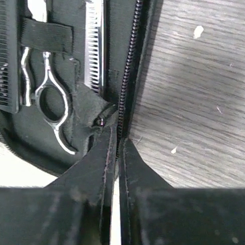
Which is nearest the camera out of the surface at (74, 130) and the thinning scissors located at (95, 51)?
the thinning scissors located at (95, 51)
Which one is farther, camera-wise: the surface at (86, 150) or the surface at (229, 21)?
the surface at (86, 150)
How much further away from here is the surface at (8, 80) than the surface at (105, 182)?
87 millimetres
